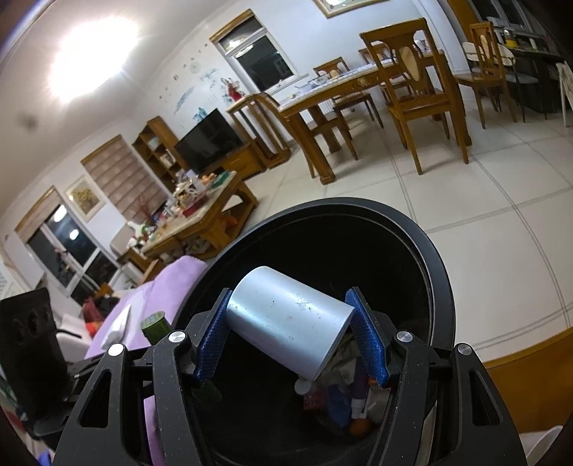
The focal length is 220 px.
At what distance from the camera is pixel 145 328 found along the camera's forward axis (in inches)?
5.42

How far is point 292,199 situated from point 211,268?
1.837 m

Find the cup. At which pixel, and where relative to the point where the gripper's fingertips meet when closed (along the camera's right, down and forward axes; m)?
(287, 323), offset (-0.001, -0.001, -0.037)

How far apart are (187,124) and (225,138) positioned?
3.390 ft

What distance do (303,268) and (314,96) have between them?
5.234 ft

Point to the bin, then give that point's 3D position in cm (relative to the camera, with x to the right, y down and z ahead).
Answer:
(358,206), at (6.7, -3.3, 20.3)

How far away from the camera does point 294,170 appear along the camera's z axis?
2.591m

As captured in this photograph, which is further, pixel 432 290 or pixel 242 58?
pixel 242 58

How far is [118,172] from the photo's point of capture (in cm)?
310.1

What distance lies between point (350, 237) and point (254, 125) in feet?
10.964

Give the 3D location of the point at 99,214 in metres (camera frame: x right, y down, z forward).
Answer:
(-3.155, -0.446, 2.710)

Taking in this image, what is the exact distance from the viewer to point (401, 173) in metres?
1.461

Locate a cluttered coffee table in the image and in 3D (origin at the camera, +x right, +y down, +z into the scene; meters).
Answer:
[200, 219], at (-0.706, -0.178, 1.699)

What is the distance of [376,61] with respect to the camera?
0.907 metres

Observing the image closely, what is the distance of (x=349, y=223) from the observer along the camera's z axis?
22.0 centimetres

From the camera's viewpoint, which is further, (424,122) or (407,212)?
(424,122)

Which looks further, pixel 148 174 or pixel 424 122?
pixel 148 174

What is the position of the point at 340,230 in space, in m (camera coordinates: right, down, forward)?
(0.056, -0.011, 0.233)

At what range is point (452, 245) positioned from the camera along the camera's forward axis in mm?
867

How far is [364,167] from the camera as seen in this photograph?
1.800 m
